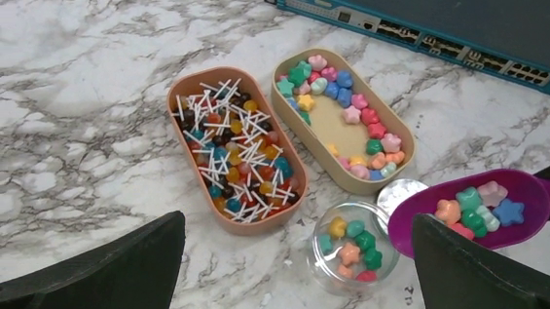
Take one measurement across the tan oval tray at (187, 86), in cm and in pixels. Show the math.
Physical span ≈ 19.4 cm
Opposite edges: (199, 72), (277, 226)
Span in pixels = sqrt((277 - 199)^2 + (226 - 72)^2) = 173 px
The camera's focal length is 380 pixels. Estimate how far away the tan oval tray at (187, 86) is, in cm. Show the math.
Distance from the camera = focal length * physical span / span in pixels = 380 * 19.4 / 173 = 42.6 cm
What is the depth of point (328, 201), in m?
0.435
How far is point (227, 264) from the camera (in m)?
0.384
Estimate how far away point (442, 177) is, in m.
0.476
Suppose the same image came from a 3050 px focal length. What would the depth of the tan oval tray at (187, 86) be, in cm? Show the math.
Distance from the camera = focal length * physical span / span in pixels = 3050 * 19.4 / 173 = 342.0 cm
